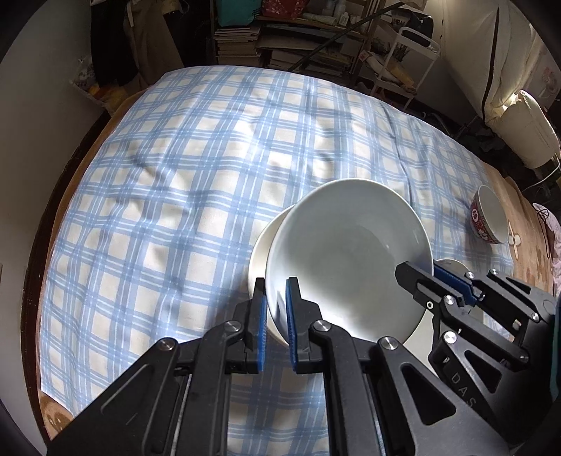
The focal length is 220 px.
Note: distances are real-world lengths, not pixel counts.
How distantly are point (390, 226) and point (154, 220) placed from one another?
0.240 metres

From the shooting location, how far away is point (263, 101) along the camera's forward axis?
12.46 inches

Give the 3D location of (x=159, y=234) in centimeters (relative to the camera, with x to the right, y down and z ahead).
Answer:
(-13.4, 0.6, 21.8)

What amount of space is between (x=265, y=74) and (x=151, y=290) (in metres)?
0.422

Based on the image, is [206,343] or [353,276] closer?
[206,343]

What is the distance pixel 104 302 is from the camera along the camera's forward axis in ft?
0.591

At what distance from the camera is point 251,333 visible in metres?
0.076

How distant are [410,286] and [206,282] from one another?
0.184 metres

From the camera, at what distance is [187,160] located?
253mm

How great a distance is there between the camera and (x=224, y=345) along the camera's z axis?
0.222 feet

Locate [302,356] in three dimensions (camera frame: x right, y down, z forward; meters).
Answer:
(0.009, 0.045, 0.066)

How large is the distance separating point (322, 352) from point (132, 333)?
215mm

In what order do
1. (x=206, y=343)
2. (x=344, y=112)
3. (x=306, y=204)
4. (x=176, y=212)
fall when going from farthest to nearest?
1. (x=344, y=112)
2. (x=176, y=212)
3. (x=306, y=204)
4. (x=206, y=343)

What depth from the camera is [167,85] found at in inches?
13.55

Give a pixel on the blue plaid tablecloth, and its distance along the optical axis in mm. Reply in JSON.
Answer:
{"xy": [175, 175], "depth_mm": 245}

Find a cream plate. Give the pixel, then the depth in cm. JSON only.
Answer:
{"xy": [261, 245], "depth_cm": 15.8}

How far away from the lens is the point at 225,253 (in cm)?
22.0

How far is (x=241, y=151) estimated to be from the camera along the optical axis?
261 mm

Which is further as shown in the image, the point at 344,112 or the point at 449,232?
the point at 344,112
